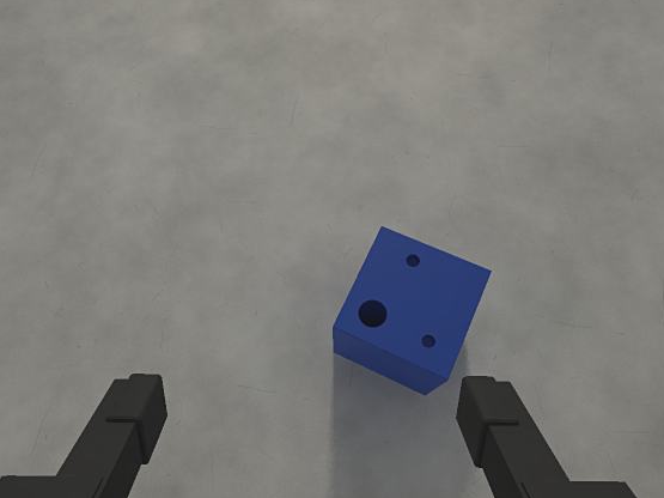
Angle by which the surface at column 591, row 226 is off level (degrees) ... 0
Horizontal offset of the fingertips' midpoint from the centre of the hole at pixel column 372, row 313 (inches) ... 2.2
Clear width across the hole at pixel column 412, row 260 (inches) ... 0.3
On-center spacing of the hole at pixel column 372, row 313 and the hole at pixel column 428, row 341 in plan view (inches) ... 1.2
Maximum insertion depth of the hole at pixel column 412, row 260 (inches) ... 0.2
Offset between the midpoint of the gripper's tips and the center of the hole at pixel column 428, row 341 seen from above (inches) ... 2.5
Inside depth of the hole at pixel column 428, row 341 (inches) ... 0.2
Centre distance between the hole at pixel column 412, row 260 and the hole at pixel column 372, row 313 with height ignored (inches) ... 1.4
